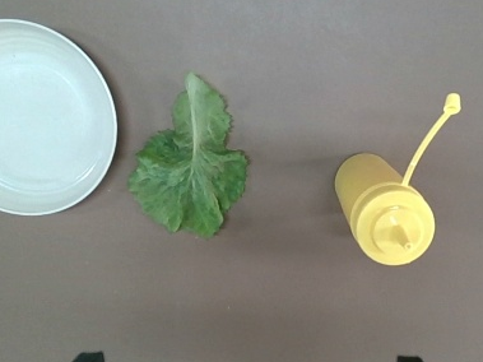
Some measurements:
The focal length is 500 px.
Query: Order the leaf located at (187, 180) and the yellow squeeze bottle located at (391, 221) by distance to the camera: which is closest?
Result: the yellow squeeze bottle
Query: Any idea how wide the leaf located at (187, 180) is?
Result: 11.0 cm
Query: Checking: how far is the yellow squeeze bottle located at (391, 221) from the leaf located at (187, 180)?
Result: 23.8 cm
